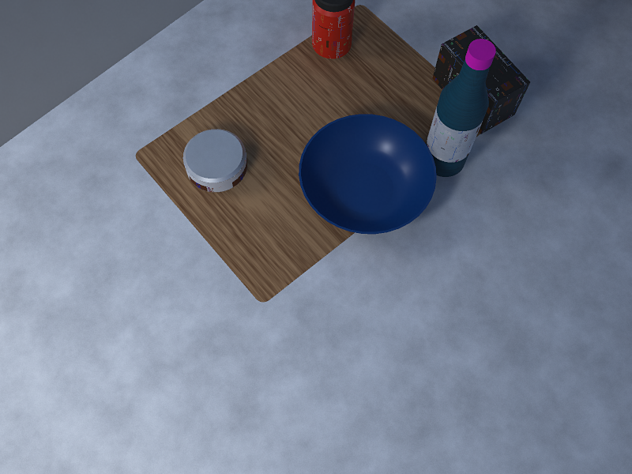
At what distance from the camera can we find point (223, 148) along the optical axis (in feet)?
2.992

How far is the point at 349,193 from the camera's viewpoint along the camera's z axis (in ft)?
3.019

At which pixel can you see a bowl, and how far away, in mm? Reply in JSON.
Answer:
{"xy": [367, 174], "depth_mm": 933}

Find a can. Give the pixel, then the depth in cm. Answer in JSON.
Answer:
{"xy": [215, 160], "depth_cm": 90.4}

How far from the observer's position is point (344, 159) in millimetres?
939

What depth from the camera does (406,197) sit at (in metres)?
0.910

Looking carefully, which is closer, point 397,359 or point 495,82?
point 397,359

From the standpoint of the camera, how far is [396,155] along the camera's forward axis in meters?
0.933

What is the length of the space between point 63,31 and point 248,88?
1.069 metres

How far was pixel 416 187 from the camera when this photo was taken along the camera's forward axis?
2.974 ft

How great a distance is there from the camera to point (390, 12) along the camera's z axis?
1059 mm

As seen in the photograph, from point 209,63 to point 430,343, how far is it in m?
0.528

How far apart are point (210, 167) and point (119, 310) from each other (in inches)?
8.67

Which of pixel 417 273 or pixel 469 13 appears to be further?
pixel 469 13

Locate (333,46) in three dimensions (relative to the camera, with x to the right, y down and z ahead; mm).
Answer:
(26, -280, 986)

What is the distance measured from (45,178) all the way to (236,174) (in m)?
0.269

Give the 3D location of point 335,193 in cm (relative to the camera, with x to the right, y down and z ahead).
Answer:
(2.6, -5.9, 91.9)

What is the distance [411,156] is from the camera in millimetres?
920

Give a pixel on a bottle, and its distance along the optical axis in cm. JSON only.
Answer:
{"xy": [460, 110], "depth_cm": 80.2}

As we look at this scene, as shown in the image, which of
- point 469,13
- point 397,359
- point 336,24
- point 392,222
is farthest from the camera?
point 469,13
